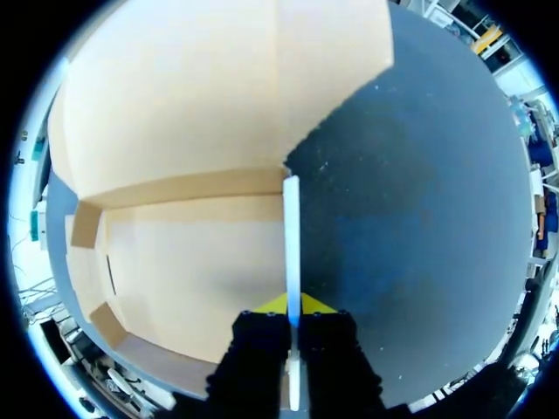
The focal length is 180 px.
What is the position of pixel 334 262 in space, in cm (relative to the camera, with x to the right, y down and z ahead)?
(2.5, 2.3, 10.7)

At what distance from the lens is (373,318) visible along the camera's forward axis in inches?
4.28

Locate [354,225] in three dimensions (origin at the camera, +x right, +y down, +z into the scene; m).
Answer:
(0.037, 0.001, 0.107)

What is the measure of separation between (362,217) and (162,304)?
0.16 m

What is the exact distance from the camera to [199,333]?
111 mm

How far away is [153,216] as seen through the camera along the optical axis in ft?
0.35

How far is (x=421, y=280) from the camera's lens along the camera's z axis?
107 mm

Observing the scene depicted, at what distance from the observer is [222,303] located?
10.9 centimetres

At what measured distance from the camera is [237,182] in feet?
0.34

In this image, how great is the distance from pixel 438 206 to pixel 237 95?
0.17 meters

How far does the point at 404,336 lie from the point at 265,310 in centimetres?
12.3

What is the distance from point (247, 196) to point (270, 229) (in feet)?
0.08

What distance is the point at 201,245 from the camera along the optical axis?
0.349ft

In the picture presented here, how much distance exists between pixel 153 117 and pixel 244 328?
175 mm

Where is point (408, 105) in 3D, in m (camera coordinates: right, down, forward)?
(0.094, -0.097, 0.102)

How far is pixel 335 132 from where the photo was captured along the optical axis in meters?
0.10

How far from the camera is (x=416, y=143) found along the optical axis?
0.10 m

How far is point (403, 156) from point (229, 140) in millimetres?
118
